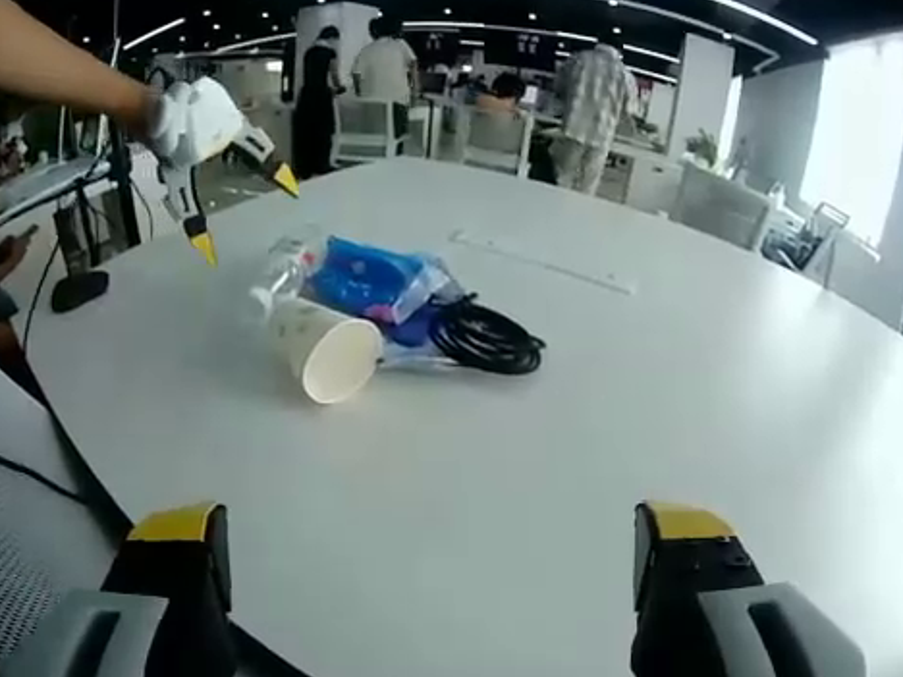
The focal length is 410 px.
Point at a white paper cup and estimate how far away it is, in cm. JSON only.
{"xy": [330, 350], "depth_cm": 30.4}
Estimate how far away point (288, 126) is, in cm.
387.1
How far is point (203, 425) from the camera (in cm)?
28.5
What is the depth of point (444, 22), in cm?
470.3
